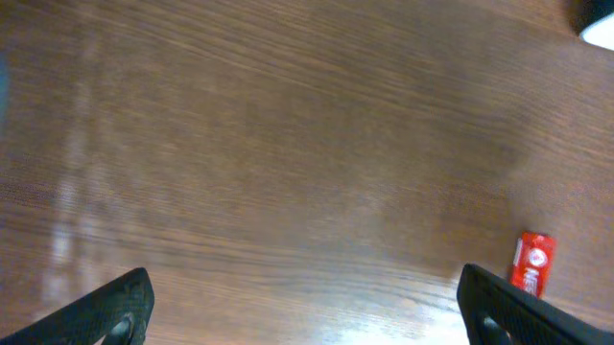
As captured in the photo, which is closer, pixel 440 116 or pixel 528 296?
pixel 528 296

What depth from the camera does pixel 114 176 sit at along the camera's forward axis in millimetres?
241

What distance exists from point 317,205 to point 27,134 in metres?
0.228

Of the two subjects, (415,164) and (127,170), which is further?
(415,164)

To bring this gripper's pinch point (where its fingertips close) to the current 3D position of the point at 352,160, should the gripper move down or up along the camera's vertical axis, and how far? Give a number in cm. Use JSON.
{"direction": "up", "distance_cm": 4.4}

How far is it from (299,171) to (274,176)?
21 mm

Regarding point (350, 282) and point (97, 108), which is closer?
point (97, 108)

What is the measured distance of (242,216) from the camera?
0.257m

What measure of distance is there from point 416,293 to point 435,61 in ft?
0.678

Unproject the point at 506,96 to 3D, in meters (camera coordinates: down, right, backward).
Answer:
(-0.069, 0.178, -0.277)

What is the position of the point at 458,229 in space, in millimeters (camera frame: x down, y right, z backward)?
(51, 137, -282)

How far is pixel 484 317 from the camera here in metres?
0.083

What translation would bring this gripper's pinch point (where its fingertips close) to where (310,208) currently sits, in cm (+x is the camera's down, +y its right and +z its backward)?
(-0.4, 0.3, -16.8)

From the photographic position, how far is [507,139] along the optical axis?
0.281 metres

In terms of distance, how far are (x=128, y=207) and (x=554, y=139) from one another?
37.8 cm

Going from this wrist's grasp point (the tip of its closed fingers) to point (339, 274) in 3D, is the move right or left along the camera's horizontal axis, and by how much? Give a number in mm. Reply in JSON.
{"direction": "right", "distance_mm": 28}

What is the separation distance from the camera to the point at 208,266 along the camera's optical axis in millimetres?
256

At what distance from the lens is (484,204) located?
28.3 centimetres

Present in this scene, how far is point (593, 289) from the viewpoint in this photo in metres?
0.306

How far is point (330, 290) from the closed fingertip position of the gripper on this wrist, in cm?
19.1

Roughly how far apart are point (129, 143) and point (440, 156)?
25.8cm

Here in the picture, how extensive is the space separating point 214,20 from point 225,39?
1.7 cm

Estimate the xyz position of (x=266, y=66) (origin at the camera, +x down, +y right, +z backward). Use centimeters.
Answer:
(-8.5, -3.3, -24.9)

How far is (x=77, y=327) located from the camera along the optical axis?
6.5cm

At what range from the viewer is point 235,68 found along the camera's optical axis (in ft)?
0.808
